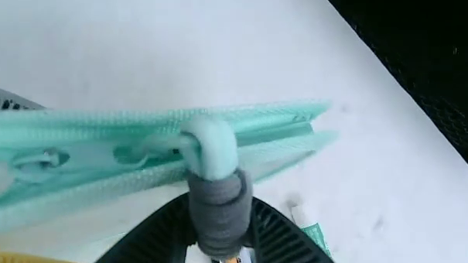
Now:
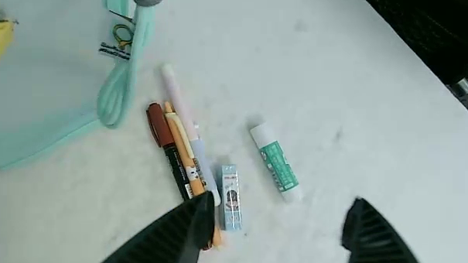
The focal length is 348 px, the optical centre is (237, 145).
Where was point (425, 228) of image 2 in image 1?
out of view
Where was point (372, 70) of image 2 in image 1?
[414, 160]
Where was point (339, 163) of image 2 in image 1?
[379, 255]
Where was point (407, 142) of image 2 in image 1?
[448, 241]
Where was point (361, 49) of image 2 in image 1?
[404, 138]
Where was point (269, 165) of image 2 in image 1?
hidden
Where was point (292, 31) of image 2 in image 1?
[337, 113]
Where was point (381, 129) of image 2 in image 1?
[423, 223]
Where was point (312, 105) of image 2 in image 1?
[354, 189]
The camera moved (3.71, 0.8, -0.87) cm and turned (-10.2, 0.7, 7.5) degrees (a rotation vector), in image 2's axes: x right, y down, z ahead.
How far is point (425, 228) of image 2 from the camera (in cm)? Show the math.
Match in image 1: out of view, so can't triangulate
Estimated depth ≈ 38.4 cm
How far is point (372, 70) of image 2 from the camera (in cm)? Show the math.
Match in image 1: (414, 160)
Lens distortion: small
Corrected for the turn = (414, 160) rotated by (10.2, -0.7, -7.5) degrees = (408, 75)
Shift in x = 408 − 372 = 36 px
Pixels from centre = 408 − 237 = 171 px
Depth = (focal length × move right − pixels from centre × move ahead) ÷ shift = (348 × 3.71 − 171 × (-0.87)) ÷ 36 = (1291.08 − (-148.77)) ÷ 36 = 1439.85 ÷ 36 = 40.0 cm
